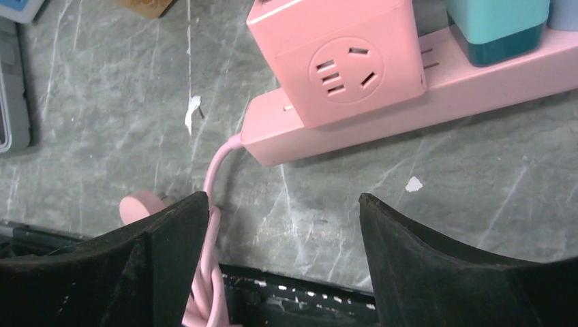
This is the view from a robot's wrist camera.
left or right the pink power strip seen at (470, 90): right
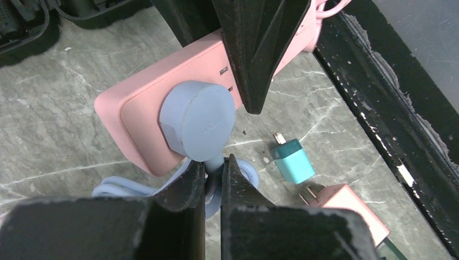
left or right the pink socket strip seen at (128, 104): left
